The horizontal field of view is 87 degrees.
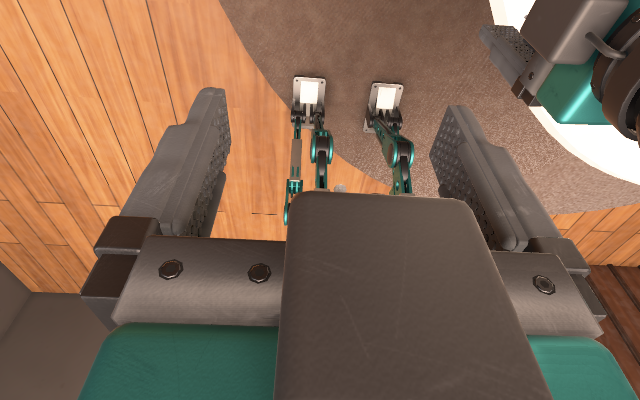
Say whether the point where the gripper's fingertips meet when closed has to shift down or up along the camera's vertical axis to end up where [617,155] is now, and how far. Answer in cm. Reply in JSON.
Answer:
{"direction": "up", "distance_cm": 3.4}

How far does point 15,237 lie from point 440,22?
232.1 centimetres

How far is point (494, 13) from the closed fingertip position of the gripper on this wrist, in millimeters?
352

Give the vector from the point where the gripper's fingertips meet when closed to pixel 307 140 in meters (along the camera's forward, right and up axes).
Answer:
(1.251, -0.059, 0.212)

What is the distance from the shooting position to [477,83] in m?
1.219

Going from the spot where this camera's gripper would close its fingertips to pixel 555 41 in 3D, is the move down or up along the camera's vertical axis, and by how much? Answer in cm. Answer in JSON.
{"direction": "up", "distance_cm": 4.4}

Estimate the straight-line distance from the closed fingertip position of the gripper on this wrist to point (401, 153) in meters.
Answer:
0.724

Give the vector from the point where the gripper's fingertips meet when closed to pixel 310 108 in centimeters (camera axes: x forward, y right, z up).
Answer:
(104.5, -4.0, 28.9)

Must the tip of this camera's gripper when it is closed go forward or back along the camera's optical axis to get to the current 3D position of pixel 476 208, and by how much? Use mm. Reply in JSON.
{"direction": "back", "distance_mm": 36}

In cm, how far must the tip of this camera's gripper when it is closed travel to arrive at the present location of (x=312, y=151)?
68.5

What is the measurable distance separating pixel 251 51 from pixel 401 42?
498mm

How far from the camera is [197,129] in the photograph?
0.389 feet

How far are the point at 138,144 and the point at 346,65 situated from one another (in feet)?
2.998

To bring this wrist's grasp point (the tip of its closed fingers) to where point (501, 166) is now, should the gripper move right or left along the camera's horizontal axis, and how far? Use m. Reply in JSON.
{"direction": "right", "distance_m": 0.056}

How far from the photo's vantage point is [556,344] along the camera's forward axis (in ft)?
0.209

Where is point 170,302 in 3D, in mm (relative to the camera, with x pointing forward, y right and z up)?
(64, -28, -19)

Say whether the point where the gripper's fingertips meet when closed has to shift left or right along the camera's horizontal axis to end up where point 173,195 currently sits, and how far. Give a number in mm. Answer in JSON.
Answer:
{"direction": "left", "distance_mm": 49}

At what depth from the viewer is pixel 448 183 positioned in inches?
5.61

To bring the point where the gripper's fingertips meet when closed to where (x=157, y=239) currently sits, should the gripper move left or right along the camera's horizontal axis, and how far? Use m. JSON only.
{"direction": "left", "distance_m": 0.042}

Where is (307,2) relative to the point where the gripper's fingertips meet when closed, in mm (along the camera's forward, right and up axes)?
(877, -45, 565)
